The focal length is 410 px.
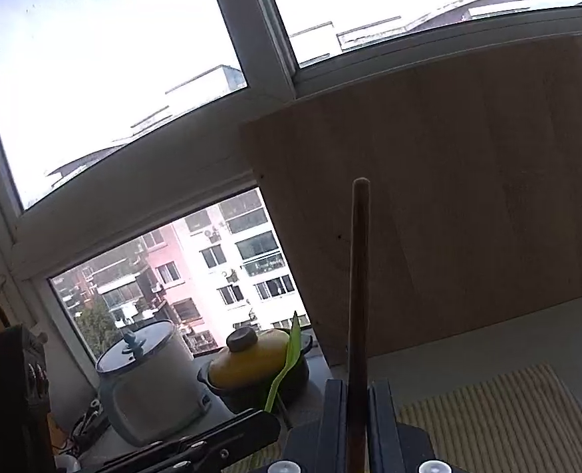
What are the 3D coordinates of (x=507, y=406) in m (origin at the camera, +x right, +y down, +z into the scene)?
(0.250, 0.195, 0.397)

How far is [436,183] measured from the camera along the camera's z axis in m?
0.548

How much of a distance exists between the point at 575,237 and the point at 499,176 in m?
0.160

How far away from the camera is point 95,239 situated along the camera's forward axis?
724mm

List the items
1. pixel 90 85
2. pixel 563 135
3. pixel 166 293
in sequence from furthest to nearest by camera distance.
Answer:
pixel 166 293 > pixel 90 85 > pixel 563 135

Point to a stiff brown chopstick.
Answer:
[360,287]

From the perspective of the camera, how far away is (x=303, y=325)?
2.534 feet

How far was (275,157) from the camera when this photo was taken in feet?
1.936

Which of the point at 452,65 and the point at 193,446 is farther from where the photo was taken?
the point at 452,65

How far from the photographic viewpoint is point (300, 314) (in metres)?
0.764

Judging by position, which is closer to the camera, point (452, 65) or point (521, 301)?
point (452, 65)

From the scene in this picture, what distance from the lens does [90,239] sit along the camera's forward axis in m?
0.726

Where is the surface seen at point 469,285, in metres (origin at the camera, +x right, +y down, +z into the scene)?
(0.268, 0.070, 0.572)

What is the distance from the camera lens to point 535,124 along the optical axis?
1.620 feet

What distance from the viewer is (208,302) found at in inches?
31.31

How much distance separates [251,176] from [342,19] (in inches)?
11.84

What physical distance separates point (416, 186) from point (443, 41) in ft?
0.824

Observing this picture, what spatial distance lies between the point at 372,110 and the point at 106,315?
0.705m
